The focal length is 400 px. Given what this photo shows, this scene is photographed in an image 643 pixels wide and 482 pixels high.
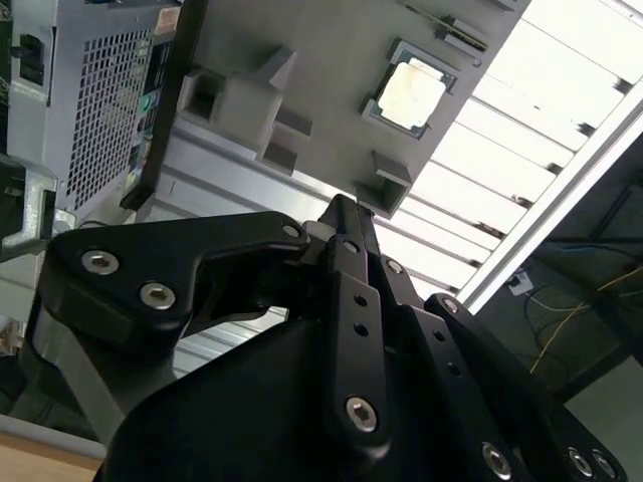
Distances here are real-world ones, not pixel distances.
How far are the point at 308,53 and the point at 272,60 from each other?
6.3 cm

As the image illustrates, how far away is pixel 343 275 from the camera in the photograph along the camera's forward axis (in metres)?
0.099

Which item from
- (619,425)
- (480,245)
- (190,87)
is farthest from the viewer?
(619,425)

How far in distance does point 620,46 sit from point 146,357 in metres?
0.395

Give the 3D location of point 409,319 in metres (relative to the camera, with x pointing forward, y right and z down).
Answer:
(0.098, 0.022, 0.020)

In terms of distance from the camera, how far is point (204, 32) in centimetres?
30.6

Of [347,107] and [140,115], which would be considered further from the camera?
[347,107]

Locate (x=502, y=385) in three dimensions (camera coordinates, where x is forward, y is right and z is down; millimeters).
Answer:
(95, 44, 35)

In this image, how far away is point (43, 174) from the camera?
20.9cm

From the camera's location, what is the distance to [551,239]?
128.5cm

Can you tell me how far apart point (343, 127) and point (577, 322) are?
158.5 centimetres

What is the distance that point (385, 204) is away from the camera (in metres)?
0.352

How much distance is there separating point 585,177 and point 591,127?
0.046m

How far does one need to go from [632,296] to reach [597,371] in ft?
1.317

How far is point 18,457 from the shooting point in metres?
0.805

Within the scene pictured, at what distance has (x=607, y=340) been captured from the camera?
1.571 m

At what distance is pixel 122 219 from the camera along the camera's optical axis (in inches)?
12.68

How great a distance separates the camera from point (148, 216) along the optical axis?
1.254 feet

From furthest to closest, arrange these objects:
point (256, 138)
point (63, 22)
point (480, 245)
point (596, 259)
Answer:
point (596, 259)
point (480, 245)
point (256, 138)
point (63, 22)

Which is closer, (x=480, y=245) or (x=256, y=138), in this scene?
(x=256, y=138)

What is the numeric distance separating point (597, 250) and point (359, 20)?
137.6cm

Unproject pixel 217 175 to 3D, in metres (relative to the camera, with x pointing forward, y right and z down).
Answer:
(0.377, -0.097, -0.061)
